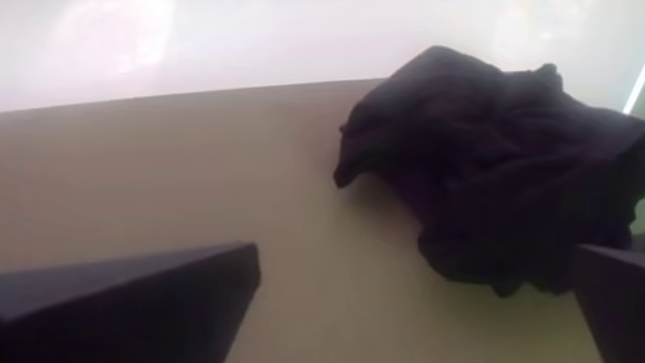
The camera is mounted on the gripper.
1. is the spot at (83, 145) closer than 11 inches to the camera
no
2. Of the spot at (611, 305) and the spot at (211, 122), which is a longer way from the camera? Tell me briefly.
The spot at (211, 122) is further.
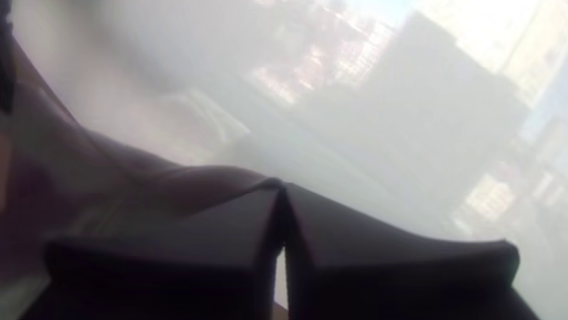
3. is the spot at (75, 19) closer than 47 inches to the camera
yes
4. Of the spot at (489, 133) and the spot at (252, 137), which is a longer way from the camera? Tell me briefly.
The spot at (252, 137) is further.
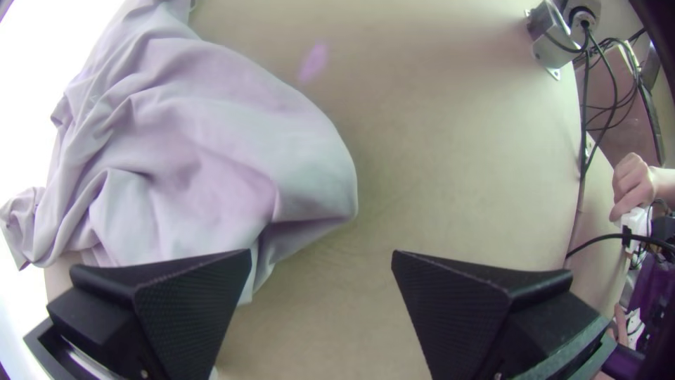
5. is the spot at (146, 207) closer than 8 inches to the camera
yes
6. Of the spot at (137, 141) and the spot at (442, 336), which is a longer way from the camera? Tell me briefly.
The spot at (137, 141) is further.
